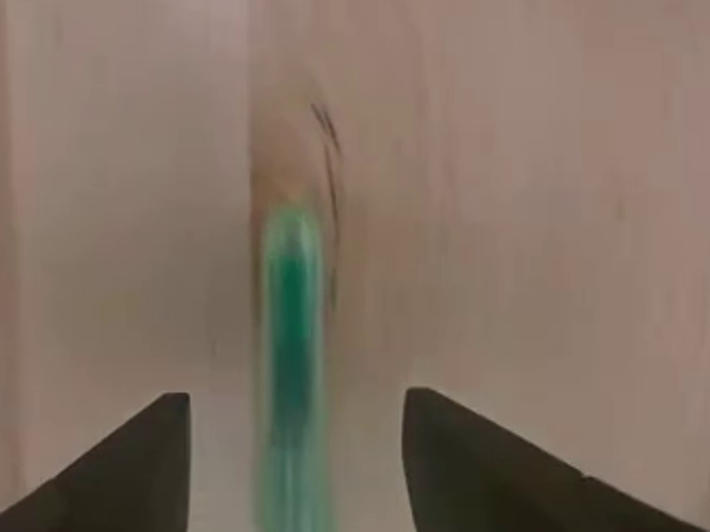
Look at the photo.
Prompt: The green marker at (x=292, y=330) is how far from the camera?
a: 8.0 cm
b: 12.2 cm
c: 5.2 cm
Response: b

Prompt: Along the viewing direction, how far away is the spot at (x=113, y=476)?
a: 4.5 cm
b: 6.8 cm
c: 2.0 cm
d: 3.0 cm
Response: b

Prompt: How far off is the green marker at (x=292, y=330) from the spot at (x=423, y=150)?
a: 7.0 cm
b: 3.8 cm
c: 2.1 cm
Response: b

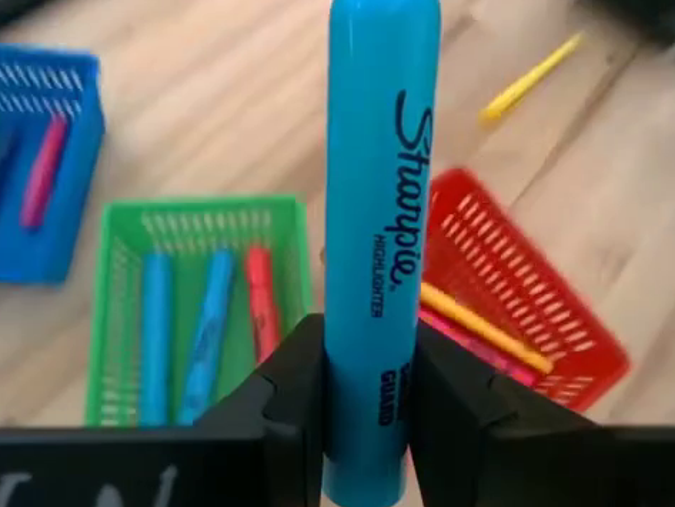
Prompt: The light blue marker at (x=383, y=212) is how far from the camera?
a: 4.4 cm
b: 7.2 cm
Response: b

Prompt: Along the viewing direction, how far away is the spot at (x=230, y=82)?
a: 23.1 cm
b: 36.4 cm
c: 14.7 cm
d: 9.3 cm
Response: b

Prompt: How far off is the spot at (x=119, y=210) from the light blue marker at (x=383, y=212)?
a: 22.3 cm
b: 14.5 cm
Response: a

